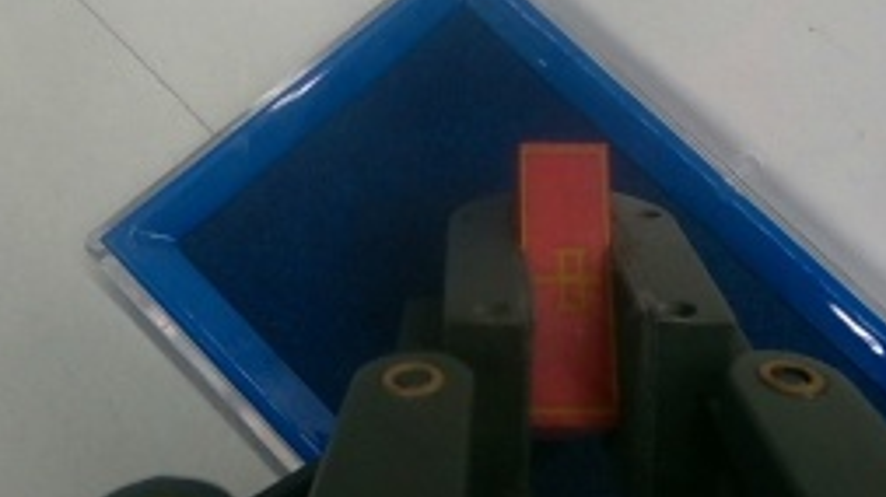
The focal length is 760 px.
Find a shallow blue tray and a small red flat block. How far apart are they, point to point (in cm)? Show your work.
Shallow blue tray: pixel (271, 271), depth ≈ 12.1 cm
Small red flat block: pixel (569, 299), depth ≈ 8.9 cm
Gap across the image ≈ 4.4 cm
Depth gap = 12.1 − 8.9 = 3.2 cm
Distance = √(gap across the image² + depth gap²) = √(4.4² + 3.2²) = 5.4 cm
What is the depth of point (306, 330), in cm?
11.9
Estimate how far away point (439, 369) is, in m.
0.072
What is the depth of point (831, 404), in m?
0.066
